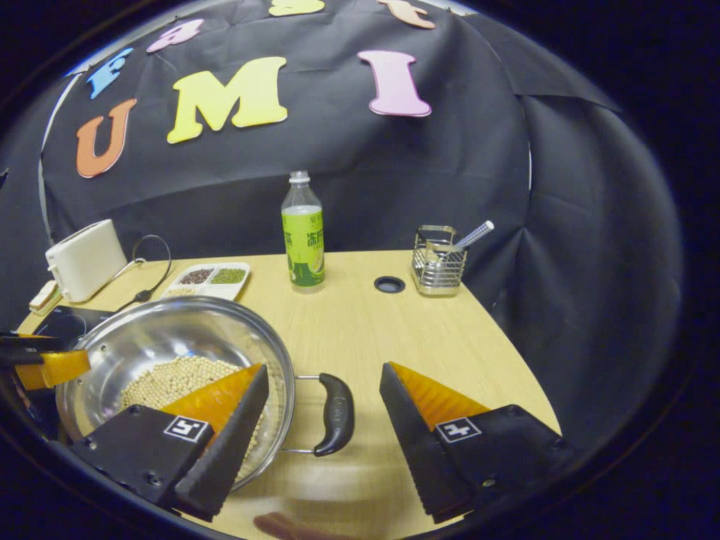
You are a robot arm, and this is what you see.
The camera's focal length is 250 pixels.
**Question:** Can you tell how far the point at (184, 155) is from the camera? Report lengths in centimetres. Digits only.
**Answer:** 45.5

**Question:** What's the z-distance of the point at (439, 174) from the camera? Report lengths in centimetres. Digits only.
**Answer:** 59.4

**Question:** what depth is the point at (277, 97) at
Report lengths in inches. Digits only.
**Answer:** 17.3

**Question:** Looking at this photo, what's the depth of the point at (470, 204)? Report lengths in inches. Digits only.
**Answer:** 25.3

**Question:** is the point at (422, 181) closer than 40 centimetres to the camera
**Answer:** No.

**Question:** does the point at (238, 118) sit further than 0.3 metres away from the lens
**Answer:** Yes.

